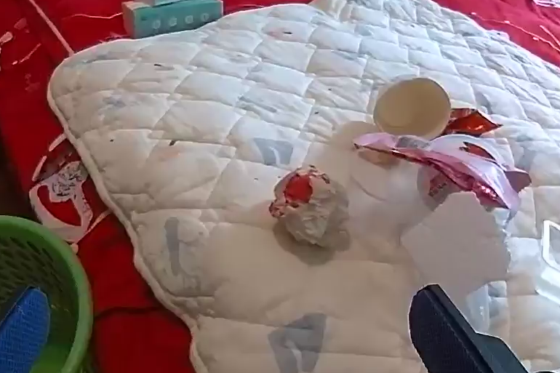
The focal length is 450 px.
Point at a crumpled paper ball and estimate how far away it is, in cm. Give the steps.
Pixel: (310, 207)
Edge pixels: (280, 181), (344, 237)
Size in pixels = sqrt((344 - 280)^2 + (237 - 181)^2) = 85 px
Real size: about 6.3 cm
Distance = focal length * real size / size in pixels = 450 * 6.3 / 85 = 33.4 cm
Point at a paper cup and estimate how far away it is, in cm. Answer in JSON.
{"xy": [412, 105], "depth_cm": 40.7}
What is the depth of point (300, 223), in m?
0.307
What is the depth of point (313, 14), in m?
0.747
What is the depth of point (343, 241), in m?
0.327
